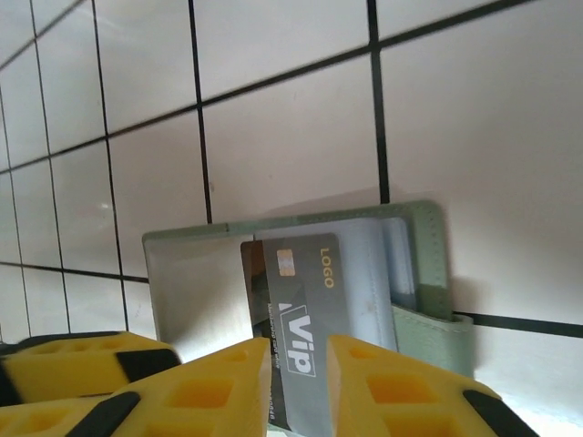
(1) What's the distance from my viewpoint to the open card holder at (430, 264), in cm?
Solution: Roughly 12.6 cm.
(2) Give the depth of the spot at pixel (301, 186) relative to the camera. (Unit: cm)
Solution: The spot at pixel (301, 186) sits about 15.8 cm away.
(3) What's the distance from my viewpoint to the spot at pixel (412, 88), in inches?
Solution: Depth: 5.0 in.
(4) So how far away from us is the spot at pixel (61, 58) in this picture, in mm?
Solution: Somewhere near 279 mm.
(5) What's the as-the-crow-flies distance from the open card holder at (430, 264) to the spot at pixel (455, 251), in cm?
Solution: About 0.9 cm apart.
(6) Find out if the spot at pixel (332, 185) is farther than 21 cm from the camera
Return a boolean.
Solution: False
